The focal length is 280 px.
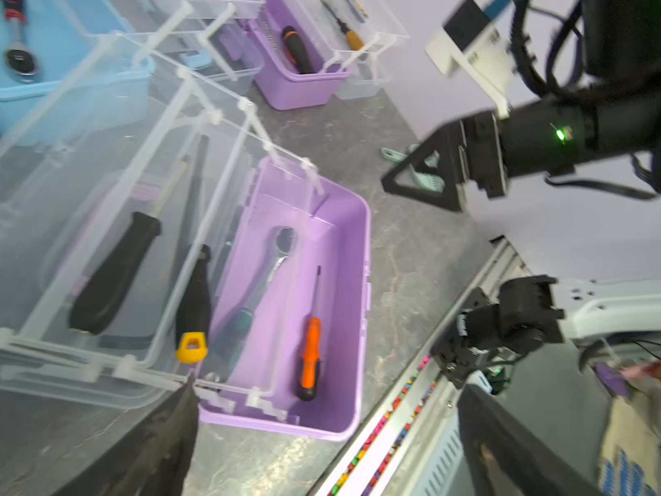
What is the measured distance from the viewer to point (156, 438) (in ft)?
0.23

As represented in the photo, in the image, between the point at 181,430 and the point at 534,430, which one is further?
the point at 534,430

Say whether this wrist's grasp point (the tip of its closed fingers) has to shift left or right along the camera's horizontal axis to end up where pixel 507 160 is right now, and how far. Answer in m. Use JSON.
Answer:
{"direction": "right", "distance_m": 0.137}

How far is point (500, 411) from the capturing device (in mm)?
81

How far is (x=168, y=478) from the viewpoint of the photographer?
0.08m

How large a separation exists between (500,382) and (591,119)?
429 mm

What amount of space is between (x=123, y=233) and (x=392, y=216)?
423 mm

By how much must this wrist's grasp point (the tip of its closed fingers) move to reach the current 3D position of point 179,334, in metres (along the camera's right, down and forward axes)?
(-0.105, 0.009, 0.099)

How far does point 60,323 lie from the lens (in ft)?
0.52

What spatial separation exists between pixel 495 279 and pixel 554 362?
189 millimetres

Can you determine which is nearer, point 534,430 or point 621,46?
point 621,46

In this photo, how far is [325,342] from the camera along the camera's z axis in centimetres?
35.0

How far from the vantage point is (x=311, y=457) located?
29.9cm

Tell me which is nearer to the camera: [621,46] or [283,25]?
[621,46]

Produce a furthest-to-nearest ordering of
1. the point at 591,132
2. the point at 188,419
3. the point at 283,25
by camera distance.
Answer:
the point at 283,25, the point at 591,132, the point at 188,419

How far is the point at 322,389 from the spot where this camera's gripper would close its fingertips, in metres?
0.25

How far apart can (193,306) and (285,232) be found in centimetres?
19.2

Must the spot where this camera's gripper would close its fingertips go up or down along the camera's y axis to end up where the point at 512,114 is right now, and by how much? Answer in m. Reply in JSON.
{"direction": "up", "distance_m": 0.141}

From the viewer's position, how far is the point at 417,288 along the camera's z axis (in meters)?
0.48

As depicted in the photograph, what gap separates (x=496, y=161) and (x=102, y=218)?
0.915 feet

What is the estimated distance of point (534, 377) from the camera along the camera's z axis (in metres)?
0.53

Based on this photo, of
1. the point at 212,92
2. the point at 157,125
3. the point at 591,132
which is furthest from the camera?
the point at 212,92

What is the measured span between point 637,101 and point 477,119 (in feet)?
0.28

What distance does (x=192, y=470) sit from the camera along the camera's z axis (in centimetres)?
24.5

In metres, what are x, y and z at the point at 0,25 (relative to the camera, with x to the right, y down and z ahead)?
(-0.372, -0.235, 0.295)

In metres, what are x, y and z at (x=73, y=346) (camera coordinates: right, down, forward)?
(-0.152, 0.054, 0.158)

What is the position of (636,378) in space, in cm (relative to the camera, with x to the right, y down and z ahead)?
(67.8, 27.1, 64.3)
